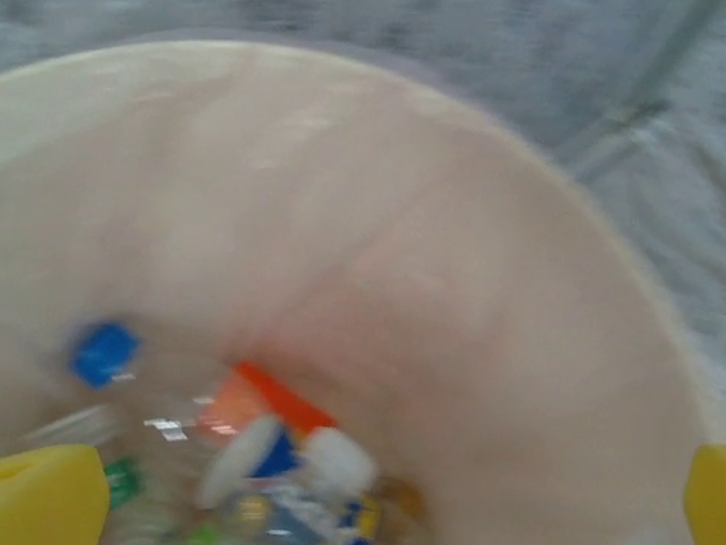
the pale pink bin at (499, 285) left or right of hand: right
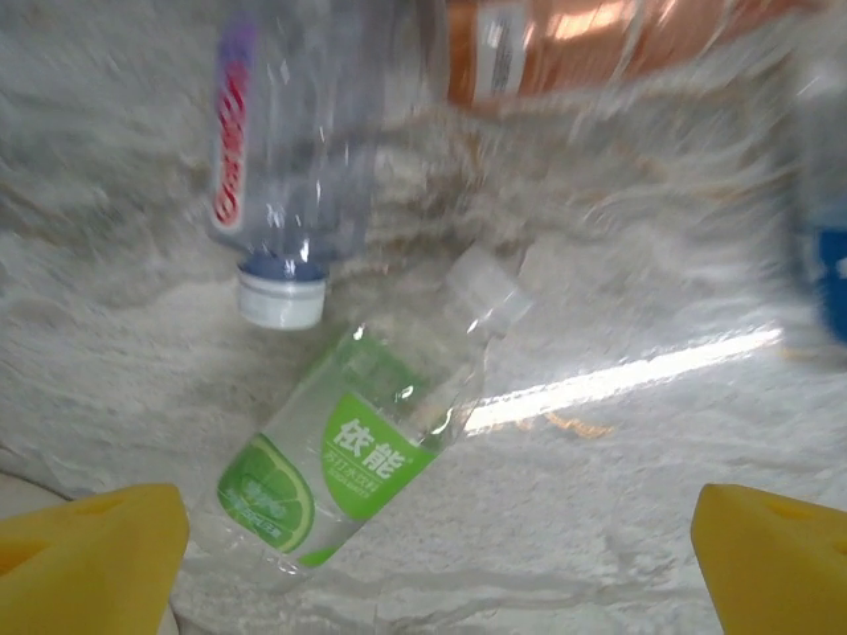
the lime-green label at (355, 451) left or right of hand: left
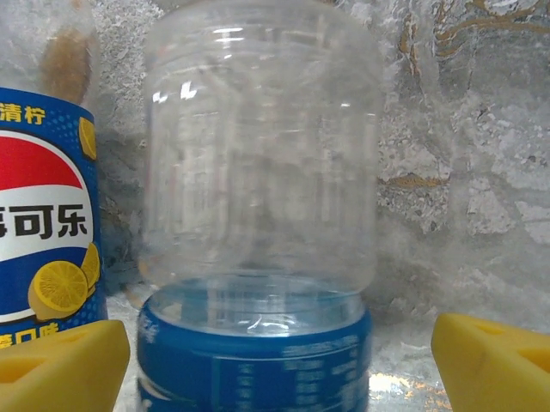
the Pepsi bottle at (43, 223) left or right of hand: left
